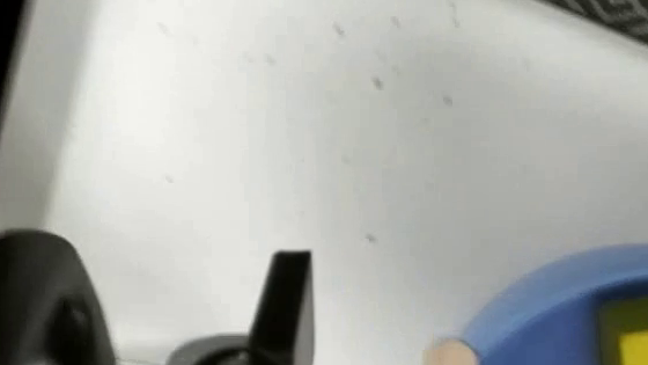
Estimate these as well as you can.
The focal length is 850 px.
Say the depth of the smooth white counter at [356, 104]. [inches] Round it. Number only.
12

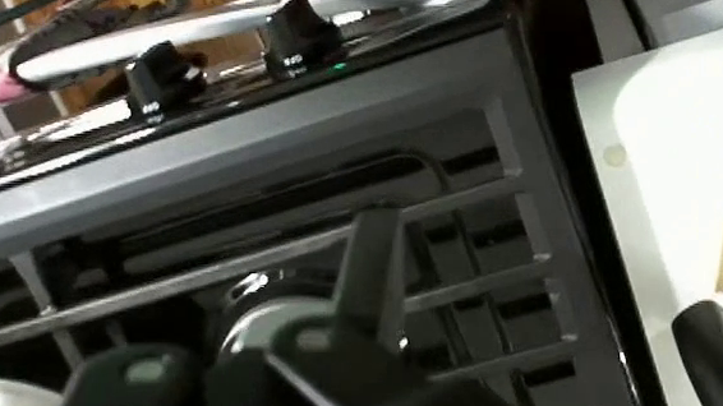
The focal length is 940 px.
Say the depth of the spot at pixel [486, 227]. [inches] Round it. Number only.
21

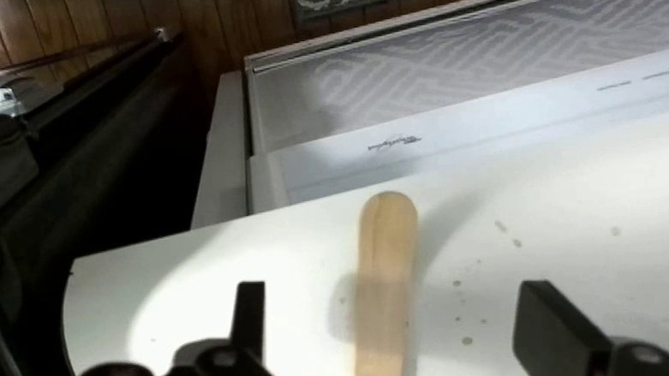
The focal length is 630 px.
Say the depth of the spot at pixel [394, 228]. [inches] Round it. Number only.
7

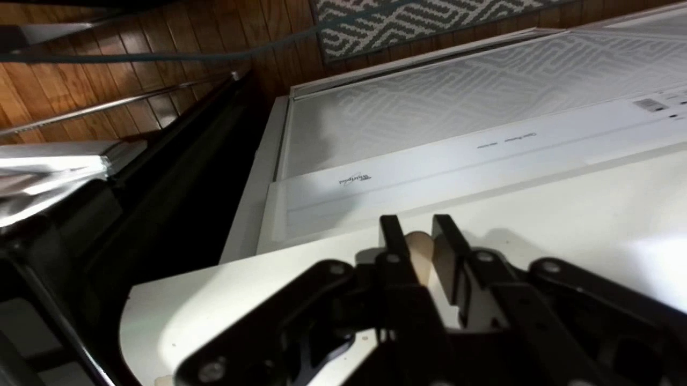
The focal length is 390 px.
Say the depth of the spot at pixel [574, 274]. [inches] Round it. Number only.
5

